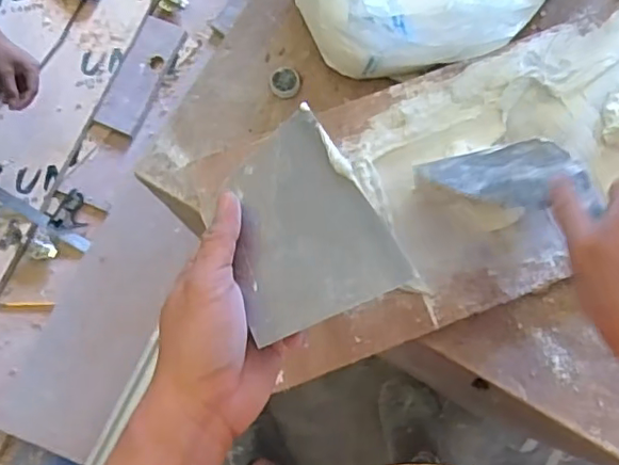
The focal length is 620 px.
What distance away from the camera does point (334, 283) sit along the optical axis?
34.9 centimetres

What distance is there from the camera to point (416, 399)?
1.330 metres

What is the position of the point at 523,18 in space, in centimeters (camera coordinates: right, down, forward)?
(18.2, -18.1, 52.6)

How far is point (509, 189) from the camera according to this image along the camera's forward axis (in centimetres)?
48.9

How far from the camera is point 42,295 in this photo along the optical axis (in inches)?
54.98

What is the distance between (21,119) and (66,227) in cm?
26.7

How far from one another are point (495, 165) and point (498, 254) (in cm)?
8.8

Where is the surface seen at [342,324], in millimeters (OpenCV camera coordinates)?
(30, 82, 554)

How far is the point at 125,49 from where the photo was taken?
146.9cm

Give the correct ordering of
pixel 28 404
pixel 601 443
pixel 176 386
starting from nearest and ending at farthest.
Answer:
1. pixel 176 386
2. pixel 601 443
3. pixel 28 404

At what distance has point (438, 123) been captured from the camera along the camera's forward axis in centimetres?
57.9

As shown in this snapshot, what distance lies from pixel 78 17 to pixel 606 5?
4.038 ft

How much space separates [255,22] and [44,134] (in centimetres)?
95.5

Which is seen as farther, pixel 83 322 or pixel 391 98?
pixel 83 322

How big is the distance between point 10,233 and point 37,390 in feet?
1.173

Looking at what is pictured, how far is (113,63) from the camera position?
1.451 metres

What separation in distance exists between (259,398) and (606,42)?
1.603 ft

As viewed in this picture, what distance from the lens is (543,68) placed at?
1.966 feet

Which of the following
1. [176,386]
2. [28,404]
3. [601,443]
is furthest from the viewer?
[28,404]

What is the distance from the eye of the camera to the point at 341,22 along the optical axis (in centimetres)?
55.5

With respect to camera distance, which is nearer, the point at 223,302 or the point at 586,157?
the point at 223,302

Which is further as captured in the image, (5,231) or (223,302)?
(5,231)

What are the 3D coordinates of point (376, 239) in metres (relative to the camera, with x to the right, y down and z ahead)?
(0.037, 0.004, 0.340)
